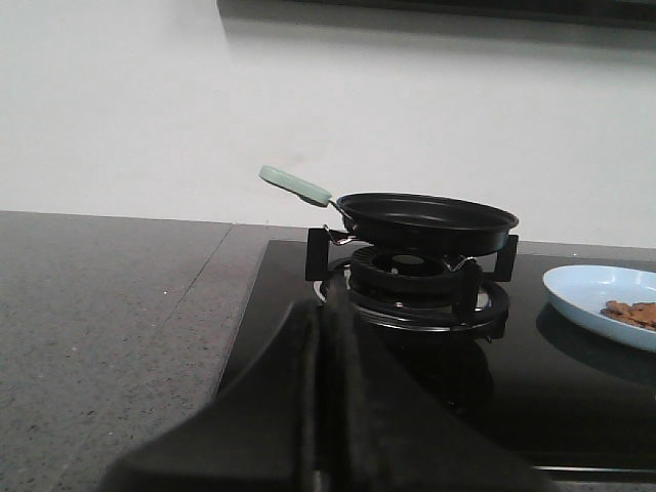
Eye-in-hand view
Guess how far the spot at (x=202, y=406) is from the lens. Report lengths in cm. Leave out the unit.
29.7
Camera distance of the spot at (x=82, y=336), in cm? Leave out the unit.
37.5
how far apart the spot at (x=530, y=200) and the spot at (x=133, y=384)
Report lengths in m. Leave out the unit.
0.622
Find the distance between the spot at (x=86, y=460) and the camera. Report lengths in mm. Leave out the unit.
249
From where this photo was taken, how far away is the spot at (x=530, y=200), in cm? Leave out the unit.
75.3
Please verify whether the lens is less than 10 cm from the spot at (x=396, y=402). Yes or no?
yes
